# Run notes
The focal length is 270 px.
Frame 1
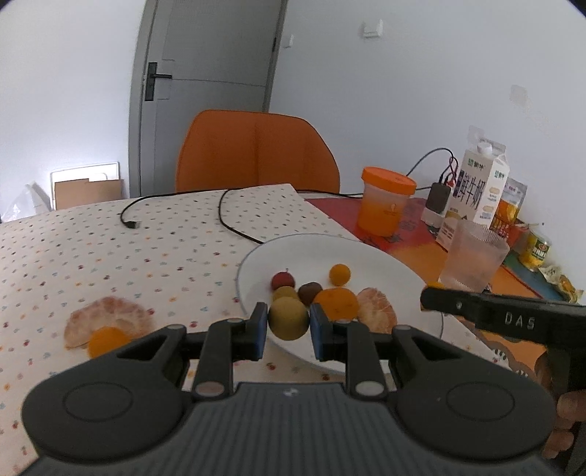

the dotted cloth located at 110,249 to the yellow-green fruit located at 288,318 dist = 28.4 centimetres
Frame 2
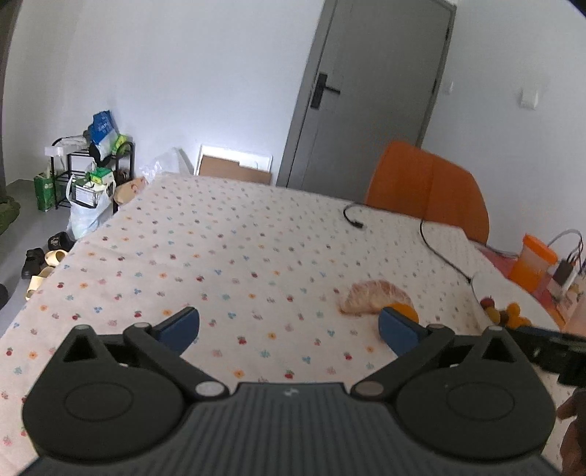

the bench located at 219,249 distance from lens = 30.2 centimetres
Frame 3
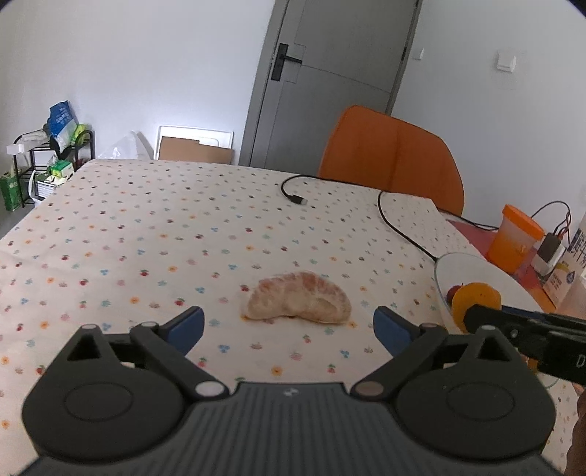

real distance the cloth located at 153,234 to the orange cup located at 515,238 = 55.6 centimetres
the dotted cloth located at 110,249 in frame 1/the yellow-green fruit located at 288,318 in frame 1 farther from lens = The dotted cloth
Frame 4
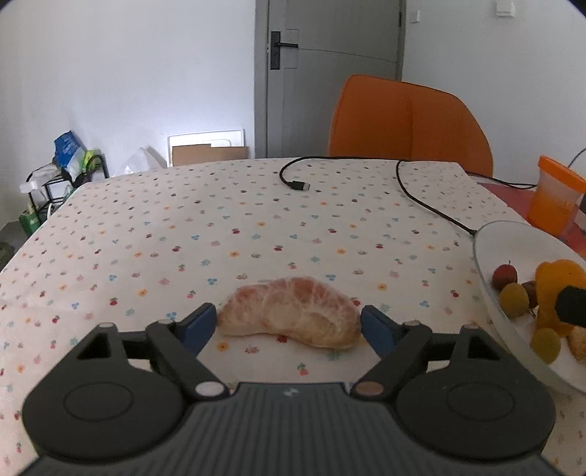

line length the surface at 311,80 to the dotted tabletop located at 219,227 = 142.1 centimetres
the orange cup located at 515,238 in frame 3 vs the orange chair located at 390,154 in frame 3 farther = The orange chair
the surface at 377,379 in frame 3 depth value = 6.3 centimetres
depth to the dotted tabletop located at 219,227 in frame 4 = 25.2 centimetres
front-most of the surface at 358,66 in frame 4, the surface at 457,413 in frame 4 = The surface at 457,413 in frame 4
